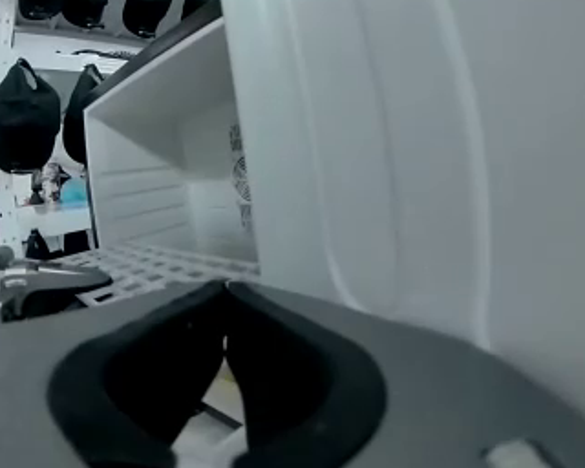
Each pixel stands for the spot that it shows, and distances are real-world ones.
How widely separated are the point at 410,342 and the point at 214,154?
467 mm

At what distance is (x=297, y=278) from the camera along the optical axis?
0.383ft

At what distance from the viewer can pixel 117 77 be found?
0.877 ft

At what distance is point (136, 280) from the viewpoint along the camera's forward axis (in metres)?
0.272

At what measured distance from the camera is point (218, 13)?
0.568ft

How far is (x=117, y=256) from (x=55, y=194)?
827 millimetres

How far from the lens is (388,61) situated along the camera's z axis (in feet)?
0.186

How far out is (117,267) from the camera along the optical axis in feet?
0.994

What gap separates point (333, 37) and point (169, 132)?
496 mm

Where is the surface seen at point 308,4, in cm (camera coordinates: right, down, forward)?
(0.9, -7.5, 7.3)

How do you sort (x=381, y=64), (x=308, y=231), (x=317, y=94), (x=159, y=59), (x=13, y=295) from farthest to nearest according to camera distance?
(x=159, y=59) → (x=13, y=295) → (x=308, y=231) → (x=317, y=94) → (x=381, y=64)

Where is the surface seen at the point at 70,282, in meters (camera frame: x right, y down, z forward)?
(-0.200, 0.059, 0.214)

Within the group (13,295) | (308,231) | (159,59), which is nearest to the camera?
(308,231)

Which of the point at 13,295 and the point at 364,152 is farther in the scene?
the point at 13,295

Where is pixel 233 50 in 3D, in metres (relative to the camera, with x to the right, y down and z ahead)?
(-0.023, -0.076, 0.096)

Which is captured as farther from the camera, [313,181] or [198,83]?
[198,83]

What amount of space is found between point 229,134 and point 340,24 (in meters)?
0.416

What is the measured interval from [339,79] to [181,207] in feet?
1.683

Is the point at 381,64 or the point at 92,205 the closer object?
the point at 381,64

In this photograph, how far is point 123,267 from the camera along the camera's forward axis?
0.303m

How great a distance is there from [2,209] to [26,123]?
0.701 ft

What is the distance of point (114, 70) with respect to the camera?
0.552 meters

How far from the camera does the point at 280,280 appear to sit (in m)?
0.120
